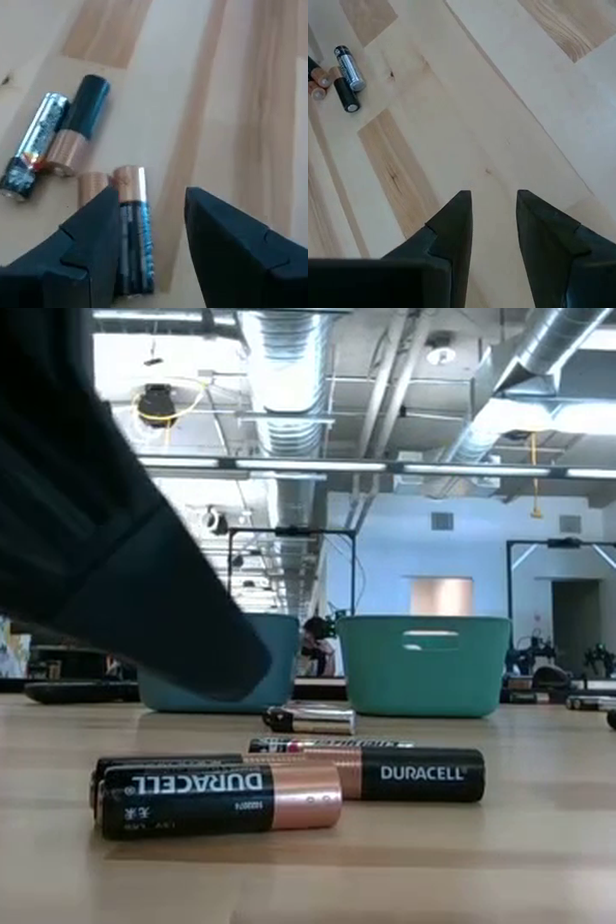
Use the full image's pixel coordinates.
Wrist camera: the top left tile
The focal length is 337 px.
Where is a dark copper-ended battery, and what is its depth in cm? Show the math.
Location: (131, 244)
Endpoints: (130, 165), (138, 294)
Size in the image = sqrt((138 - 130)**2 + (294 - 165)**2) = 129 px
Actual size ~ 4.8 cm
Distance from the camera = focal length * actual size / size in the image = 337 * 4.8 / 129 = 12.5 cm
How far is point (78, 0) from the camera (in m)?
0.199
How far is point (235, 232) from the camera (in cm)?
7.4
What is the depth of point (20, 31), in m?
0.185
